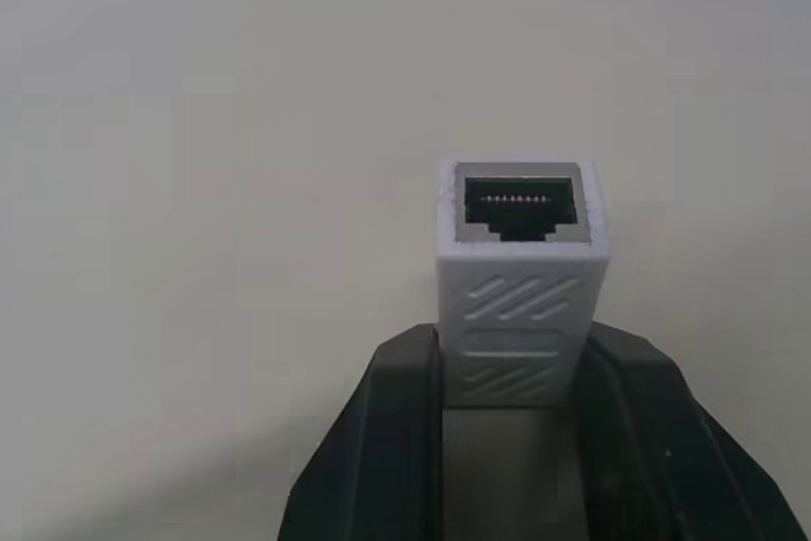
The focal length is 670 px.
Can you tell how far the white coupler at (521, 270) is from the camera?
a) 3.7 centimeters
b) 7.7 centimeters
b
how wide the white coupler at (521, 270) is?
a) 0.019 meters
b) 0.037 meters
a
